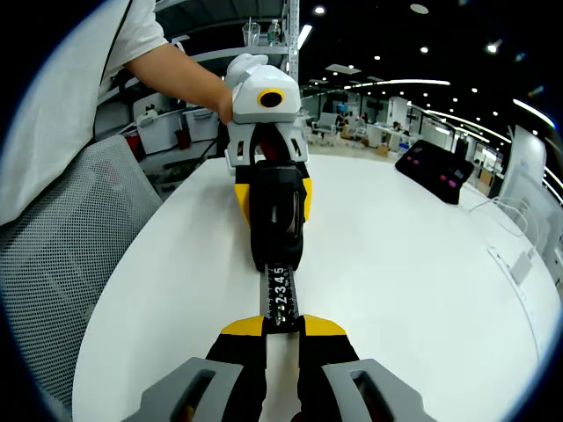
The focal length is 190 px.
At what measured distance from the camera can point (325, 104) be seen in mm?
4489

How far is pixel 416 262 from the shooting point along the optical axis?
0.175m

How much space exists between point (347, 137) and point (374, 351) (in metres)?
5.112

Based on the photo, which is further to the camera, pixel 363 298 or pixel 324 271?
pixel 324 271

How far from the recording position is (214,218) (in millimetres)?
244

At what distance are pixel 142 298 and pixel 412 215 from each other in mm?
384

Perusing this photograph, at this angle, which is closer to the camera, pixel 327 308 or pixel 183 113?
pixel 327 308

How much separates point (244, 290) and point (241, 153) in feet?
0.483

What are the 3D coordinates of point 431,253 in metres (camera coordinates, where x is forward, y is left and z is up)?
(0.184, -0.192, -0.039)

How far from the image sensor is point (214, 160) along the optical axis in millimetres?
496

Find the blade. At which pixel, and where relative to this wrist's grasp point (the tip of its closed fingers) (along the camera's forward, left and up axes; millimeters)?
(280,294), offset (8, 7, 8)

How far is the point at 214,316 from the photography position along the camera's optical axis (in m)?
0.129

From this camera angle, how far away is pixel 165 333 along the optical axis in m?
0.107

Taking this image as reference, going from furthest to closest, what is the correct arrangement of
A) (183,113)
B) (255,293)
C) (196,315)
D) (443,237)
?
(183,113)
(443,237)
(255,293)
(196,315)

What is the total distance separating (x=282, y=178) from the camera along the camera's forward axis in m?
0.146

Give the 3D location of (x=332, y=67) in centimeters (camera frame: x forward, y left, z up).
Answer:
(362.0, -135.0, 428.2)

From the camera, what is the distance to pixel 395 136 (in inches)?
142.92

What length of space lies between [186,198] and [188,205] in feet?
0.103
